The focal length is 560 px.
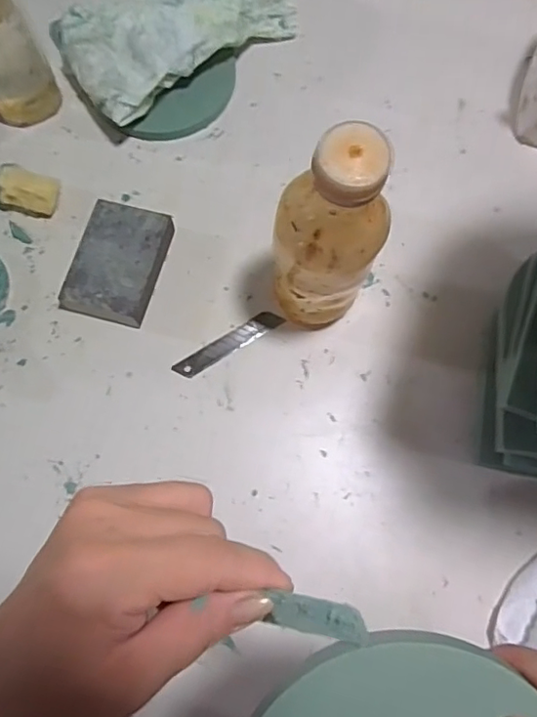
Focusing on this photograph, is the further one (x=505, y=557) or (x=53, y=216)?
(x=53, y=216)

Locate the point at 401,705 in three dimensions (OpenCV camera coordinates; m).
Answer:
(0.053, 0.138, 0.219)

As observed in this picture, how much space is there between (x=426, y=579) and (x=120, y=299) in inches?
13.01

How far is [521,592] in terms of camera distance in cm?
41.1

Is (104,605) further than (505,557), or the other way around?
(505,557)

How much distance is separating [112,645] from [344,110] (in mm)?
508

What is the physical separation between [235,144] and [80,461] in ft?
1.066

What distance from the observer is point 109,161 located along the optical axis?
1.718 feet

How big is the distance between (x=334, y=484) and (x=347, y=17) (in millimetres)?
461

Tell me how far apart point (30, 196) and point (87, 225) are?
0.192ft

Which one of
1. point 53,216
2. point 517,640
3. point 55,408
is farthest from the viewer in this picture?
point 53,216

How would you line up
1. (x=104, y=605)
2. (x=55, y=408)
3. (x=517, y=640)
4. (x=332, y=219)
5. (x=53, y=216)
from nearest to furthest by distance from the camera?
(x=104, y=605) < (x=332, y=219) < (x=517, y=640) < (x=55, y=408) < (x=53, y=216)

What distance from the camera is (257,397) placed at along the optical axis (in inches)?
18.46

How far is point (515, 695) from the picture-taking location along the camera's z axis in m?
0.214

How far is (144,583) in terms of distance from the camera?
0.598 feet

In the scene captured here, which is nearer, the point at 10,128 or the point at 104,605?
the point at 104,605

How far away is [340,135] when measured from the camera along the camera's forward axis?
0.289 m

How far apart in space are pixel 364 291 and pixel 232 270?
11.8 centimetres

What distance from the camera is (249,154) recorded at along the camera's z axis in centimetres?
53.3

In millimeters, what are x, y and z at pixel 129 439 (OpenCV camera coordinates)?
(-115, 67, 457)

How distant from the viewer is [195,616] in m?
0.199

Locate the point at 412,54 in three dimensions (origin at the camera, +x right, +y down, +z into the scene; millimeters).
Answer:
(141, -298, 560)

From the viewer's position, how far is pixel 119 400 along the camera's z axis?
0.466 metres
